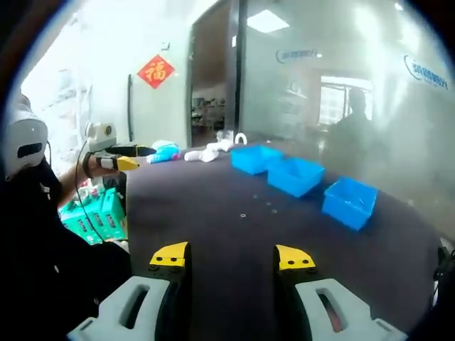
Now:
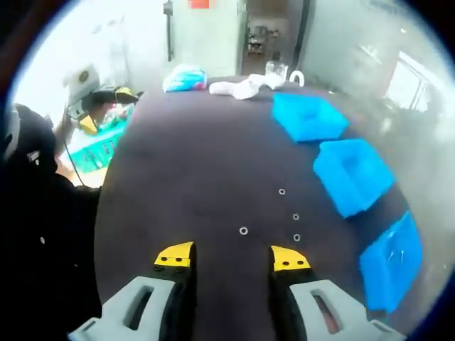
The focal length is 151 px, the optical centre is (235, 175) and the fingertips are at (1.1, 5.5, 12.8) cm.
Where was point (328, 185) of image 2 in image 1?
[282, 187]
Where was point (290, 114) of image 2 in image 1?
[244, 159]
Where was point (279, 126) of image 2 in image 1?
[238, 170]
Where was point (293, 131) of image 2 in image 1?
[249, 169]
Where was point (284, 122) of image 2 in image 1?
[241, 166]
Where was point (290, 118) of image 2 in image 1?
[245, 162]
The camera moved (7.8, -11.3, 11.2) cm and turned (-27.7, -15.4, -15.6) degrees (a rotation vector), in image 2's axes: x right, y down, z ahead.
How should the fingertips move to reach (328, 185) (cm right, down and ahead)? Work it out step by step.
Match in image 1: (282, 187)
Lens distortion: noticeable, but triangulation still works here
With the camera's turn undone = (282, 187) rotated by (27.7, 15.4, 15.6) degrees = (342, 129)
Disparity in y = 129 - 185 = -56 px
Pixels from centre = 129 - 175 = -46 px
Depth = (focal length · move down - pixels from centre · move ahead) / disparity = (151 · (-11.3) - (-46) · 11.2) / (-56) = (-1706.3 - (-515.2)) / (-56) = -1191.1 / (-56) = 21.3 cm
Right of the camera ≈ 15.0 cm
Down from the camera ≈ 1.7 cm
From the fingertips = (right, down, depth) - fingertips = (15.0, 1.7, 21.3) - (1.1, 5.5, 12.8) = (13.9, -3.8, 8.5) cm
Between the fingers? no
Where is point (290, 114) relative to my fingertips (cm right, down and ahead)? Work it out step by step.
Match in image 1: (244, 159)
Lens distortion: too large to triangulate
Estimated depth ≈ 26.6 cm
Right of the camera ≈ 10.7 cm
Down from the camera ≈ -11.9 cm
From the fingertips = (right, down, depth) - fingertips = (10.7, -11.9, 26.6) - (1.1, 5.5, 12.8) = (9.6, -17.4, 13.8) cm
Between the fingers? no
